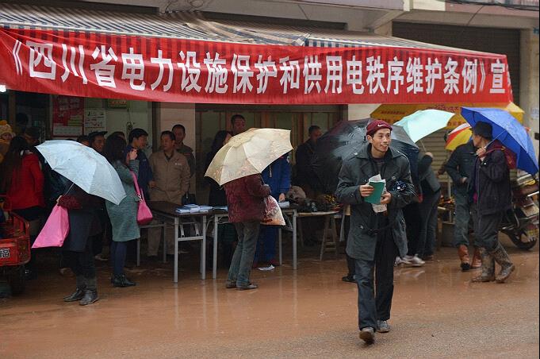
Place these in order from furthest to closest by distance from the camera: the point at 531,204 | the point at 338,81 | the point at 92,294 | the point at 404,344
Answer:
1. the point at 531,204
2. the point at 338,81
3. the point at 92,294
4. the point at 404,344

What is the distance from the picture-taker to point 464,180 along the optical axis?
1014 centimetres

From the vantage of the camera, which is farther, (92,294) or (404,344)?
(92,294)

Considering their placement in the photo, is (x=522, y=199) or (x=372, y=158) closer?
(x=372, y=158)

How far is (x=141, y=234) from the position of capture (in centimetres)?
1155

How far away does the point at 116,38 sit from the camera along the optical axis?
8.33 m

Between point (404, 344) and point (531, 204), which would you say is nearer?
point (404, 344)

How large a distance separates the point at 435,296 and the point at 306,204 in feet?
8.62

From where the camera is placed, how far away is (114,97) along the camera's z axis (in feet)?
27.4

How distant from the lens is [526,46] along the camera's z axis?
15992 millimetres

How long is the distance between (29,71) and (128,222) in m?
1.98

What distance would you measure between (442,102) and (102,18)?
4.56 meters

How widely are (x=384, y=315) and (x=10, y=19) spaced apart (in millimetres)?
4912

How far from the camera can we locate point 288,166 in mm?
9859

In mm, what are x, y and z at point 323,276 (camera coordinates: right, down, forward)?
(675, 1207, 9773)

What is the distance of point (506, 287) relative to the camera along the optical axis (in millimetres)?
8953

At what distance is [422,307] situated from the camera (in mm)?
7988

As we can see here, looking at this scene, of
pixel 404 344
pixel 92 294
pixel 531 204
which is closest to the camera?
pixel 404 344

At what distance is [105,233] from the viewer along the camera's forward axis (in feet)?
35.6

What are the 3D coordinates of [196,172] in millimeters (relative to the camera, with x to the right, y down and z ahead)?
(-1164, -106, 12312)

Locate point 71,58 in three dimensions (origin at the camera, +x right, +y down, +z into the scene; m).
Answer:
(-2.05, -1.25, 8.07)

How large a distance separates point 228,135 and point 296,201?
1.40m

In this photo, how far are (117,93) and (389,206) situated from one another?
3.37 m
